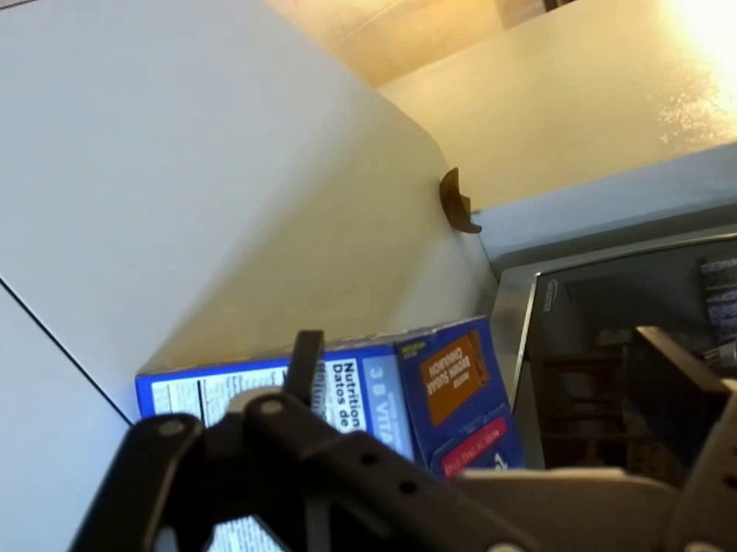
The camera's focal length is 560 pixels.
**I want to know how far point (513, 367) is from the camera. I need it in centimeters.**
Roughly 49.2 centimeters from the viewpoint.

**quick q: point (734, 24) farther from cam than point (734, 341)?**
Yes.

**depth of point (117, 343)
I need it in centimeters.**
Its depth is about 25.1 centimeters.

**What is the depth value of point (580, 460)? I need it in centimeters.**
Maybe 40.4 centimeters.

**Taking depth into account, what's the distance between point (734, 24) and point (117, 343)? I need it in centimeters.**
~79.4 centimeters

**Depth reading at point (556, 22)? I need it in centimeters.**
About 104.7 centimeters from the camera.

